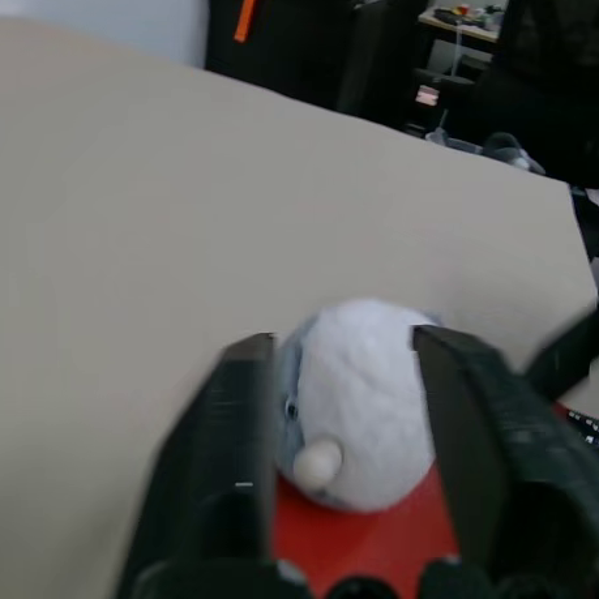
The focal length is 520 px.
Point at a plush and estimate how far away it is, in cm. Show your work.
Position in the image: (354, 448)
Edge pixels: (353, 510), (357, 300)
Apparent span = sqrt((357 - 353)^2 + (510 - 300)^2) = 210 px
True span: about 7.6 cm
Distance = focal length * true span / apparent span = 520 * 7.6 / 210 = 18.8 cm
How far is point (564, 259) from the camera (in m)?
0.440
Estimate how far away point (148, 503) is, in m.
0.069
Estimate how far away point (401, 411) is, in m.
0.176
